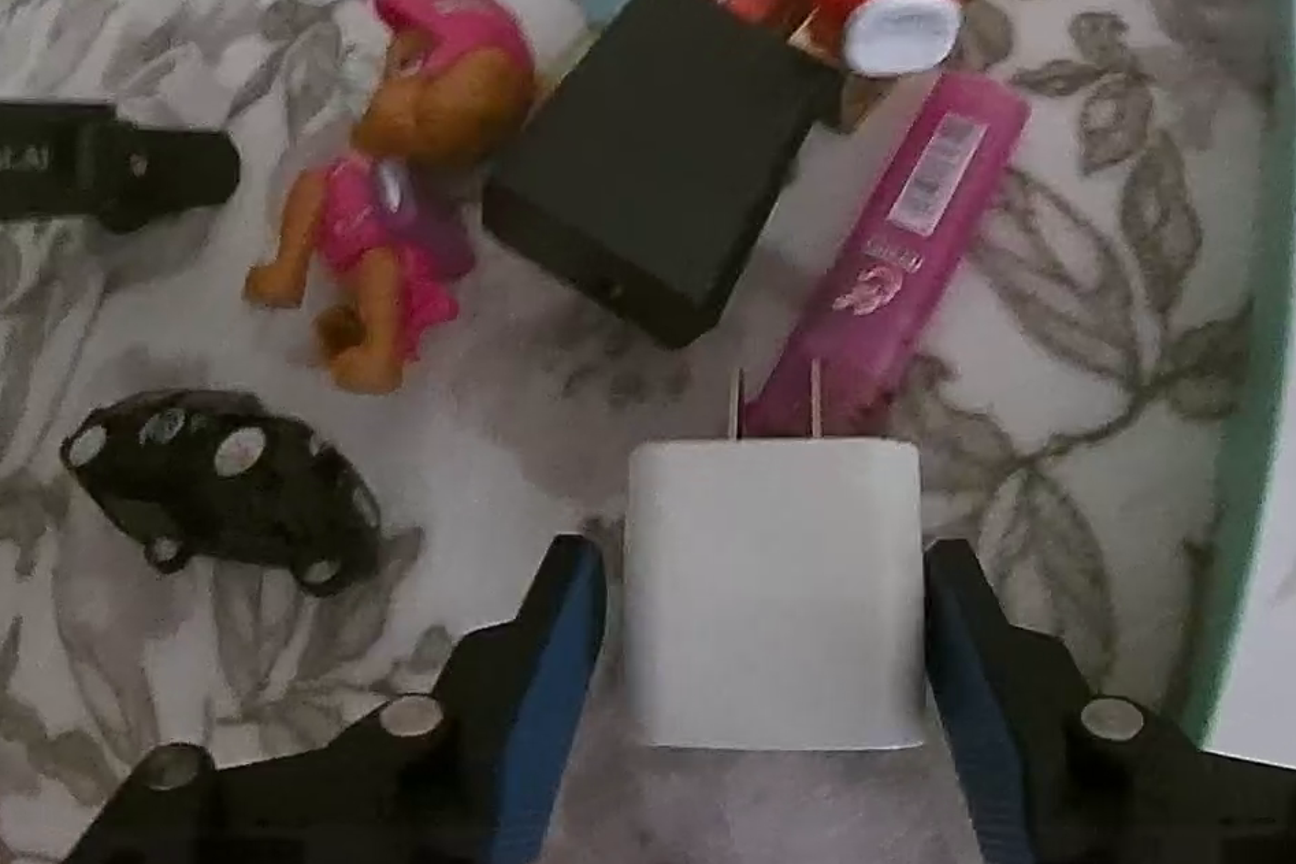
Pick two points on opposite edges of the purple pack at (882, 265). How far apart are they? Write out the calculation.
Physical size ≈ 1.9 cm
Edge pixels: (843, 242), (941, 300)
Size in the image = sqrt((941 - 843)^2 + (300 - 242)^2) = 114 px
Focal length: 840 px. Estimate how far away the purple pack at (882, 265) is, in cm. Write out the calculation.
Distance from the camera = focal length * physical size / size in the image = 840 * 1.9 / 114 = 14.0 cm
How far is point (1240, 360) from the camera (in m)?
0.135
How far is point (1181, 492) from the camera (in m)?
0.128
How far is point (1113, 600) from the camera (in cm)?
12.3
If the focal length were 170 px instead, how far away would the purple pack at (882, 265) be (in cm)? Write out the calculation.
Distance from the camera = focal length * physical size / size in the image = 170 * 1.9 / 114 = 2.8 cm
